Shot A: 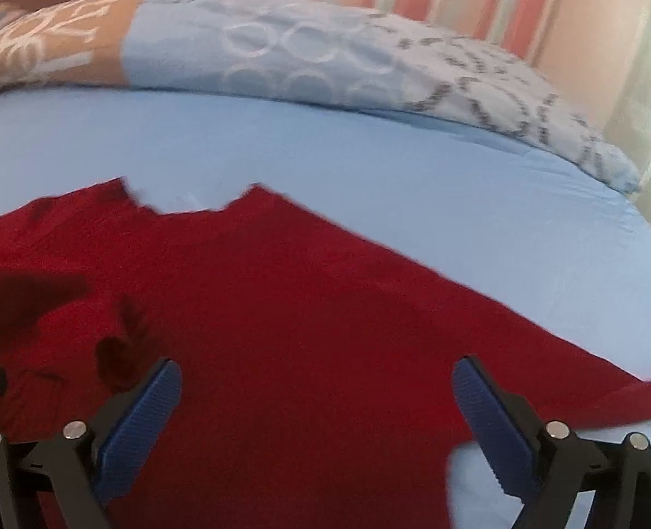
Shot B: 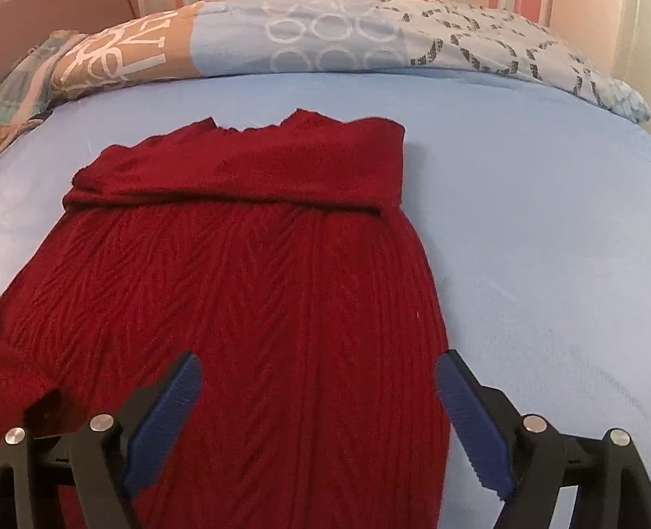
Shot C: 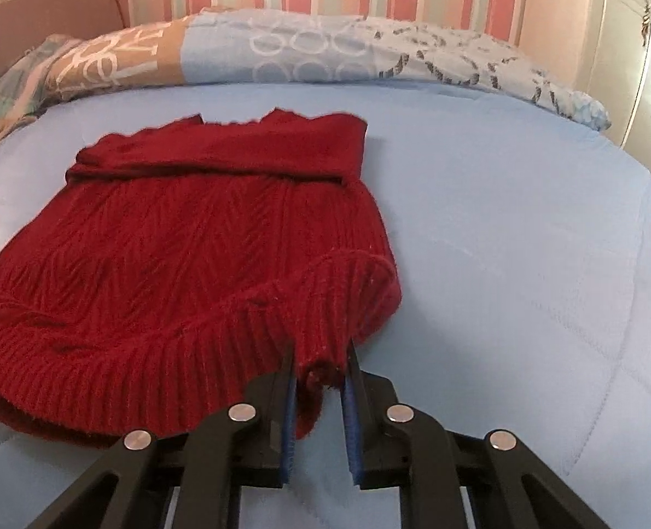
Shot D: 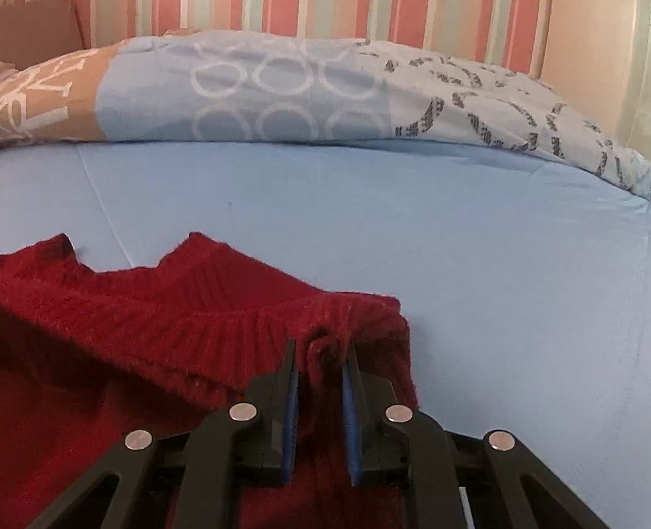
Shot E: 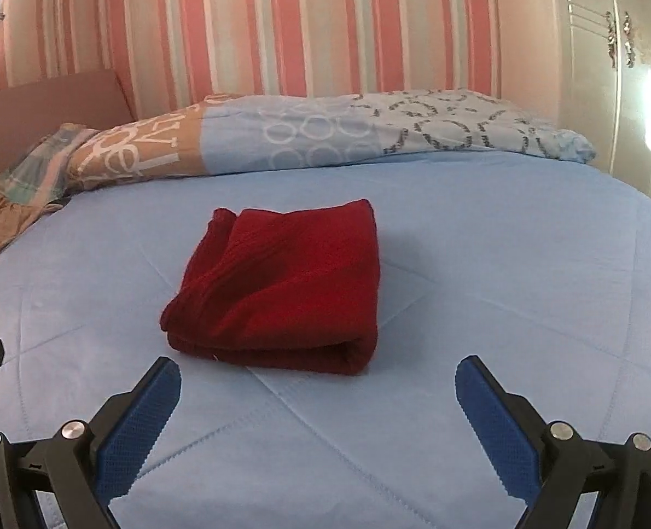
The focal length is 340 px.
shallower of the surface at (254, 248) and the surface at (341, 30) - the surface at (254, 248)
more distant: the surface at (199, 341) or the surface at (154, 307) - the surface at (154, 307)
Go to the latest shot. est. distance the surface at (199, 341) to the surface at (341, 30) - 180 cm
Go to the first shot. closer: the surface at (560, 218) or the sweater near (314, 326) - the sweater near (314, 326)
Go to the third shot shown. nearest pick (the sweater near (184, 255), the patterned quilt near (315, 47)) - the sweater
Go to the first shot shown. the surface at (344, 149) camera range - 43 cm
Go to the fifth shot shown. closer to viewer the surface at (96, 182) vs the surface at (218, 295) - the surface at (218, 295)
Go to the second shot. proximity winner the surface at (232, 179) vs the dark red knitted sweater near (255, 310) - the dark red knitted sweater near (255, 310)
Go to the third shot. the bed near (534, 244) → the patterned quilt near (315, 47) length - 68 cm
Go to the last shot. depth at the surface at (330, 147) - 87 cm
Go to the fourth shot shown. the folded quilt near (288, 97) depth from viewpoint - 46 cm
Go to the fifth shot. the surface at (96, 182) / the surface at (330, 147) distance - 84 cm
